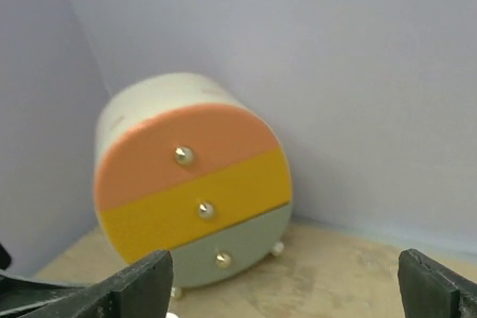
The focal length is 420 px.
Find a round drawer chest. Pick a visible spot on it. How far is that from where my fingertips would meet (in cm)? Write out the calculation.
Where the fingertips would meet: pixel (284, 258), depth ~ 15.0 cm
Round drawer chest: pixel (192, 172), depth ~ 46.9 cm
Forward = object depth - fingertip depth = 46.9 - 15.0 = 31.9 cm
Right of the fingertips ~ -10.6 cm
Down from the fingertips ~ -6.3 cm
Straight-line distance = sqrt(forward**2 + right**2 + down**2) = sqrt(31.9**2 + (-10.6)**2 + (-6.3)**2) = 34.2 cm
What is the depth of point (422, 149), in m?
0.512
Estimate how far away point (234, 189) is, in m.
0.498
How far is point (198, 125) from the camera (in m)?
0.449
